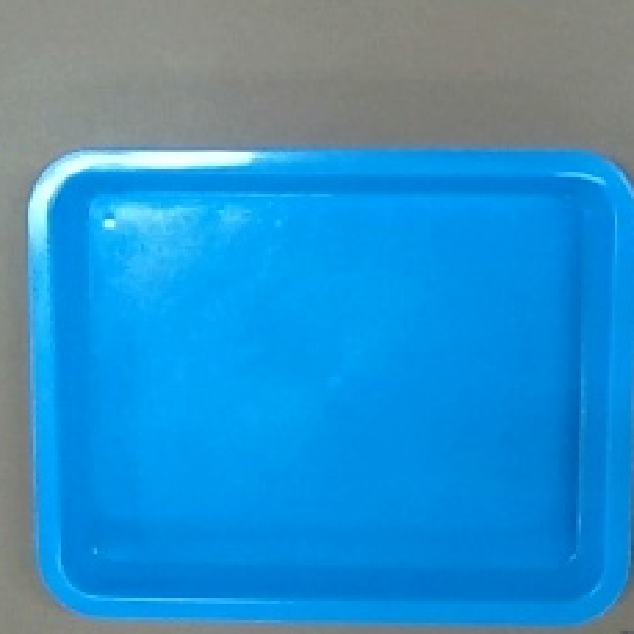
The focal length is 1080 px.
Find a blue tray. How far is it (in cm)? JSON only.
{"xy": [339, 375], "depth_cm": 61.9}
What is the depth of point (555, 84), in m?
0.605
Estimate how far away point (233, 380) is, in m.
0.620
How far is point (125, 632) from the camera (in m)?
0.635
